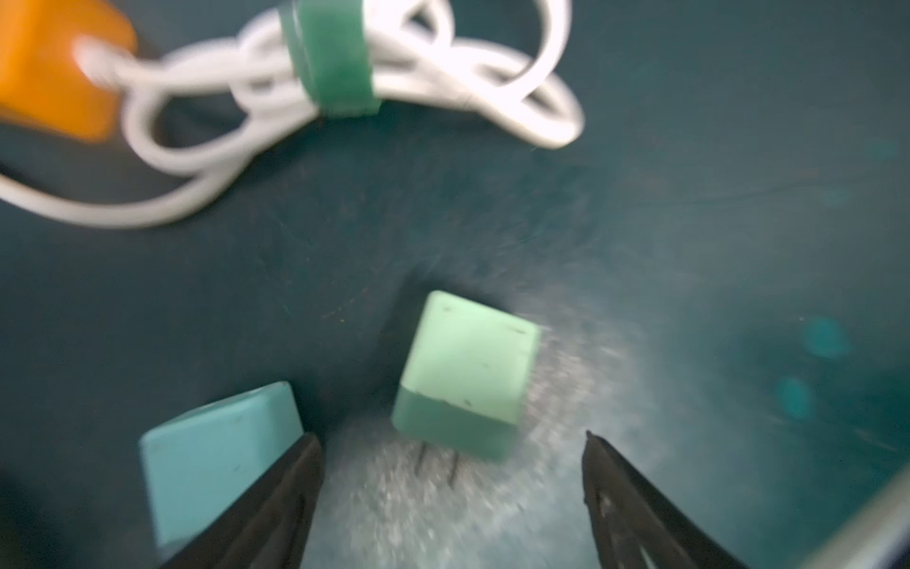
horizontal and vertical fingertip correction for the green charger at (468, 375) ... Right 6 mm, up 17 mm
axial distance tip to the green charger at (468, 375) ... 13 mm
